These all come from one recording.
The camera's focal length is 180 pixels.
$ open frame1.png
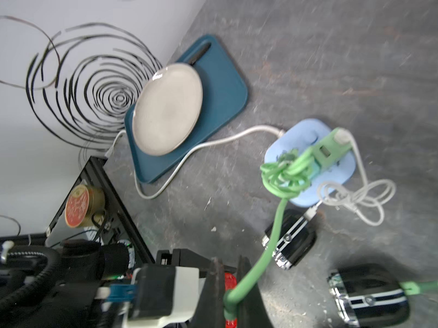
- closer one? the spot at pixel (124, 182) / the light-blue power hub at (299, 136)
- Of the two, the spot at pixel (124, 182) and the light-blue power hub at (299, 136), the one nearest the camera is the light-blue power hub at (299, 136).
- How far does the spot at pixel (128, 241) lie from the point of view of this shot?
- The distance from the camera to the spot at pixel (128, 241) is 40.8 centimetres.
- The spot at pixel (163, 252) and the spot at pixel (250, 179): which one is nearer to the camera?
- Checking the spot at pixel (163, 252) against the spot at pixel (250, 179), the one with less depth is the spot at pixel (163, 252).
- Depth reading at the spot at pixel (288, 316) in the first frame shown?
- From the lens, the spot at pixel (288, 316) in the first frame shown is about 24.9 centimetres away.
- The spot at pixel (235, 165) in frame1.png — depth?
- The z-distance from the camera to the spot at pixel (235, 165) in frame1.png is 33.3 centimetres.
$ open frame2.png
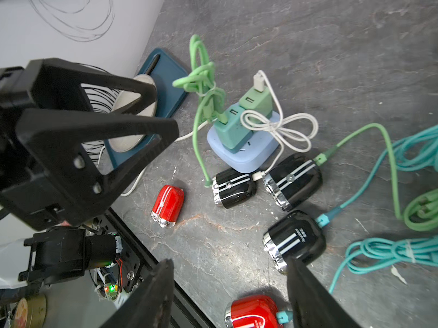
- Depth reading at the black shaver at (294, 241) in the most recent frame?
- Along the camera's viewing axis, the black shaver at (294, 241) in the most recent frame is 21.3 centimetres out.
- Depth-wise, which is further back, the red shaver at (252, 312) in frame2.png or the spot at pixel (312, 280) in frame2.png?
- Comparing how far the red shaver at (252, 312) in frame2.png and the spot at pixel (312, 280) in frame2.png are from the camera, the farther is the red shaver at (252, 312) in frame2.png.
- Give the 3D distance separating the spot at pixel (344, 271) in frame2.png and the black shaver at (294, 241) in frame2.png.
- The spot at pixel (344, 271) in frame2.png and the black shaver at (294, 241) in frame2.png sit about 6.6 centimetres from each other.
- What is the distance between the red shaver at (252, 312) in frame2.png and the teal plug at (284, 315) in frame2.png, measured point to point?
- Straight-line distance, the red shaver at (252, 312) in frame2.png to the teal plug at (284, 315) in frame2.png: 3.7 centimetres.
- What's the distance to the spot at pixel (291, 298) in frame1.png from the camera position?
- Seen from the camera, the spot at pixel (291, 298) in frame1.png lies at a depth of 25.1 centimetres.
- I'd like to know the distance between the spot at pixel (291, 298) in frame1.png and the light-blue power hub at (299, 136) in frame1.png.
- The vector from the spot at pixel (291, 298) in frame1.png to the light-blue power hub at (299, 136) in frame1.png has a length of 21.5 centimetres.
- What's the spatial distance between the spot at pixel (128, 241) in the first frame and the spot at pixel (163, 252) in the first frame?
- The spot at pixel (128, 241) in the first frame and the spot at pixel (163, 252) in the first frame sit about 22.7 centimetres from each other.
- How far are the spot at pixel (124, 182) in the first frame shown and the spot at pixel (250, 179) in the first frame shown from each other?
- A straight line from the spot at pixel (124, 182) in the first frame shown to the spot at pixel (250, 179) in the first frame shown would be 33.1 centimetres long.
